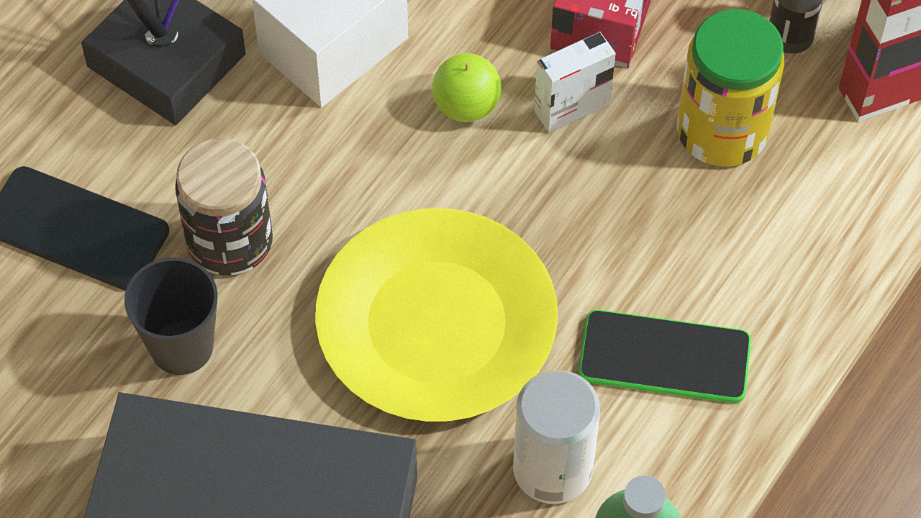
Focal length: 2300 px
Tell me the distance from the viewpoint to the spot at pixel (582, 52). [metres] Round it. Answer: 2.0 m from the camera.
So how far is the jar at pixel (730, 88) from the can at pixel (555, 436), in metres? Round it. Answer: That's roughly 0.4 m.
0.89 m — is the jar at pixel (730, 88) closer than that to the camera? True or false? Answer: False.
Compute the depth of the can at pixel (555, 436) in camera coordinates. [metres] Round it. Answer: The depth is 1.8 m.
I'd like the distance from the camera to the spot at pixel (469, 257). [metres] Round it. Answer: Estimated at 2.0 m.
How far is the spot at pixel (883, 177) located from the cup at pixel (174, 311), in metres? Round it. Answer: 0.6 m or so.
what depth is the cup at pixel (174, 311) at
[metres] Round it. Answer: The cup at pixel (174, 311) sits about 2.0 m away.
